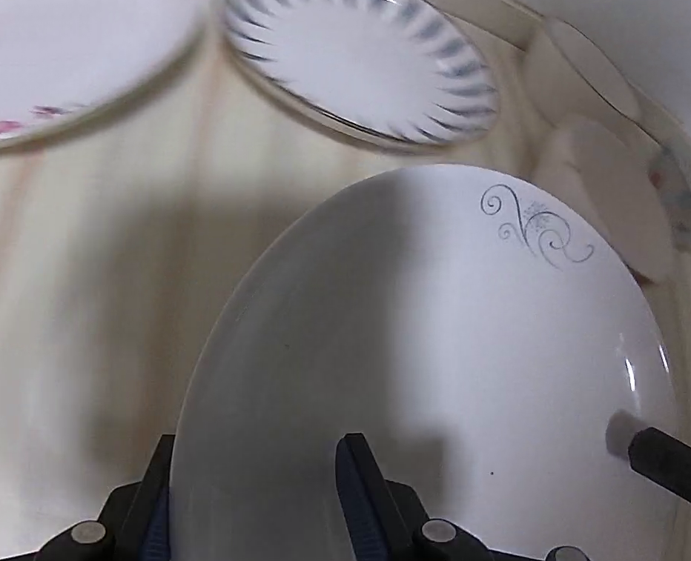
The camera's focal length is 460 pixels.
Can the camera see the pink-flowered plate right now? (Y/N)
Y.
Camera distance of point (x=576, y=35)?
The camera sees point (x=576, y=35) at a depth of 35.7 centimetres.
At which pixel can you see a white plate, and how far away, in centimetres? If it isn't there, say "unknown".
(x=428, y=416), 15.1 centimetres
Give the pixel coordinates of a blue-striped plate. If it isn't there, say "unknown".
(x=361, y=53)
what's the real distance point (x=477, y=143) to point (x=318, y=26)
The Euclidean distance from point (x=477, y=143) to point (x=318, y=26) measures 14.6 centimetres.
